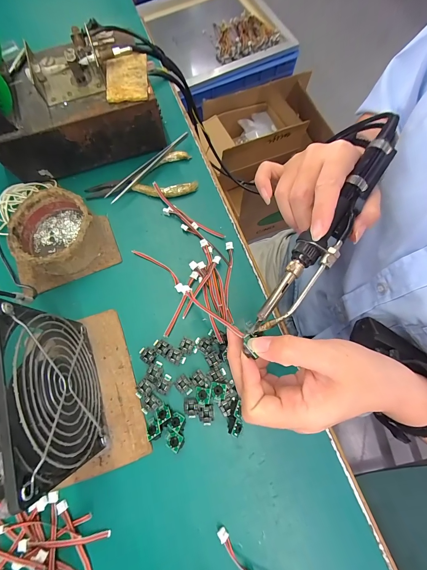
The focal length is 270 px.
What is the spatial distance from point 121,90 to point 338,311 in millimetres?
341

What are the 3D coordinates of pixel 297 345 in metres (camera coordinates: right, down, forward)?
(0.055, 0.039, 0.175)

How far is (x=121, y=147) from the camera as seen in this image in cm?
31.8

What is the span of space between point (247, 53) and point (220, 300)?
39.35 inches

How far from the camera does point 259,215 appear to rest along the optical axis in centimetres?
93.8

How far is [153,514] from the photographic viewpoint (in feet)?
0.781

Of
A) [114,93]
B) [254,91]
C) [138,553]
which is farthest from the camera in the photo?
[254,91]

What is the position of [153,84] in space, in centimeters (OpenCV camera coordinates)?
(-8.4, -28.1, 37.8)

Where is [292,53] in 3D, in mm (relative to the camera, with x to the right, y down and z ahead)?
(274, -798, 930)

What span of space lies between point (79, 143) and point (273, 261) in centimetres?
33.7

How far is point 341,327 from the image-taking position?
33.2 cm

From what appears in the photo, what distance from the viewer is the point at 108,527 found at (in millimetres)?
235

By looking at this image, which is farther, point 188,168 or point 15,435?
point 188,168

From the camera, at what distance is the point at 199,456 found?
0.249 metres

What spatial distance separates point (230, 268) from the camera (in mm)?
300

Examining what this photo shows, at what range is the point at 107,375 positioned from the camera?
0.268 meters

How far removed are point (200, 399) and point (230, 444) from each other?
0.050 m

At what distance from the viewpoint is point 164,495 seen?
24.1 cm

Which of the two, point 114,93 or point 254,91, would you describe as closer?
point 114,93

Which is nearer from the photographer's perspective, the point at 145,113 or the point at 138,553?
the point at 138,553

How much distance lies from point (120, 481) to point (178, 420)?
0.241 ft

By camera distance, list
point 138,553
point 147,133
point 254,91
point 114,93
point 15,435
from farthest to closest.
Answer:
1. point 254,91
2. point 147,133
3. point 114,93
4. point 138,553
5. point 15,435

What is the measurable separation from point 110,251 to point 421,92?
1.215 ft
